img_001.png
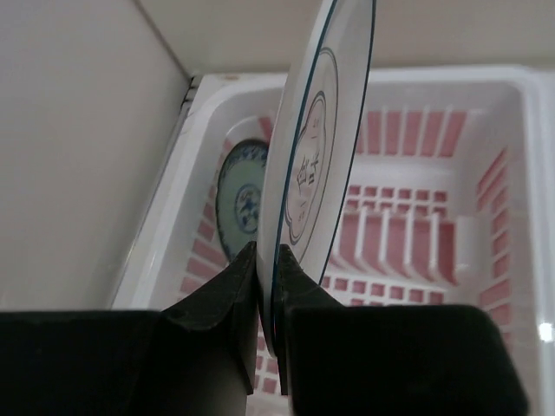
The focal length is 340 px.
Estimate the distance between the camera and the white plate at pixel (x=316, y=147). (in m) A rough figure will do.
0.18
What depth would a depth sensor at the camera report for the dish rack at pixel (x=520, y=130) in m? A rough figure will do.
0.27
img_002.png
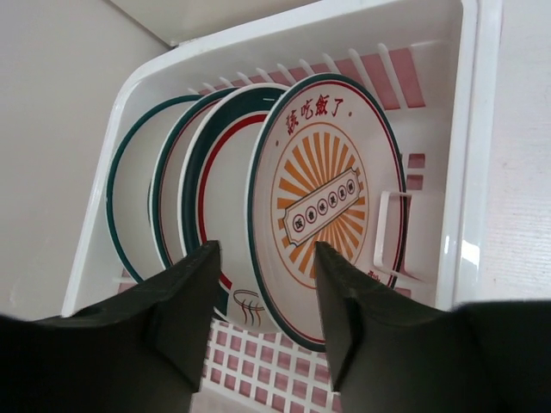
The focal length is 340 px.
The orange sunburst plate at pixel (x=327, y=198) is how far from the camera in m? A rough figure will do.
0.23
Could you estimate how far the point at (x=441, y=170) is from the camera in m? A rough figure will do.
0.28
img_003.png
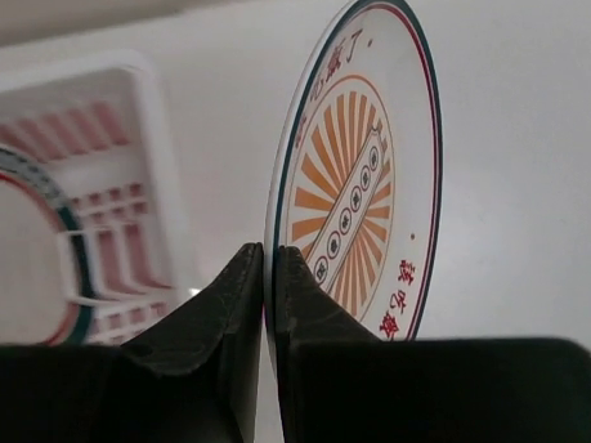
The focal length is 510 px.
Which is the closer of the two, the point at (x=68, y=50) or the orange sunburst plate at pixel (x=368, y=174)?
orange sunburst plate at pixel (x=368, y=174)
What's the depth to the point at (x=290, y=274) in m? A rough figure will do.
0.11
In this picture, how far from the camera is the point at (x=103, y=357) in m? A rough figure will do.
0.04
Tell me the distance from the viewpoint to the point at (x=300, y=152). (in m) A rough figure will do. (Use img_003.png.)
0.15
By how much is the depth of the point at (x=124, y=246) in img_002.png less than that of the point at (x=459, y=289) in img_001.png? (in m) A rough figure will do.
0.11
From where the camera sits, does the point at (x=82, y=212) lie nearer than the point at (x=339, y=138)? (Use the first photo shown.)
No
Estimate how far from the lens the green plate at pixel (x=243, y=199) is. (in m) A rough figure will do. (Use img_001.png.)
0.35
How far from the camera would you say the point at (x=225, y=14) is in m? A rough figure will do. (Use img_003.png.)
0.56
